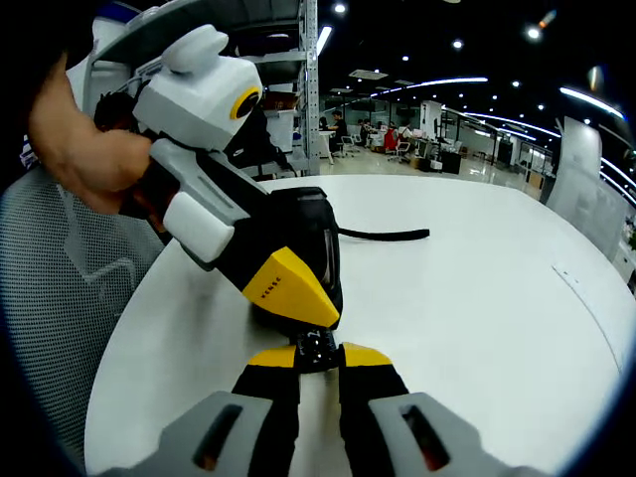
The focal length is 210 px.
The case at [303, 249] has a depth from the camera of 114 millimetres.
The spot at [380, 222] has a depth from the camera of 288 millimetres.
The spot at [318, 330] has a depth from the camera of 128 millimetres.
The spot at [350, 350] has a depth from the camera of 95 millimetres.
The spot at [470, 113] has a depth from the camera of 4047 millimetres.
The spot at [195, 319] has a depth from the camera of 146 millimetres.
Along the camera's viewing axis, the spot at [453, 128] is 4390 millimetres out.
